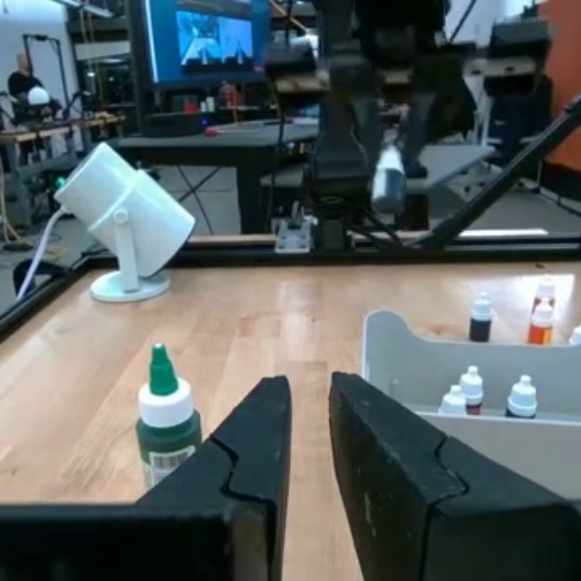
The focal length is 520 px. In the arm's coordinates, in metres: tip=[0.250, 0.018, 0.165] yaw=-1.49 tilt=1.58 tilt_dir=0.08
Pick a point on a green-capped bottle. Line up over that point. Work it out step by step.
Green-capped bottle: at (165, 423)
Spot straight below the gripper: below the image
Offset right in the image ≈ -0.061 m
Offset up in the image ≈ 0.127 m
Image right, in the arm's axes = (cos(yaw), sin(yaw)) = (cos(-1.49), sin(-1.49)) = (0.081, -0.997)
Image up, in the arm's axes = (-sin(yaw), cos(yaw)) = (0.997, 0.081)
Move = offset right * image right + offset up * image up = -0.061 * (0.081, -0.997) + 0.127 * (0.997, 0.081) = (0.122, 0.071) m
New position = tip + move = (0.250, 0.018) + (0.122, 0.071) = (0.372, 0.089) m
Distance to move = sqrt(0.122^2 + 0.071^2) = 0.141 m
Lined up to begin with (within 0.02 m)? 0.141 >= 0.02, so no
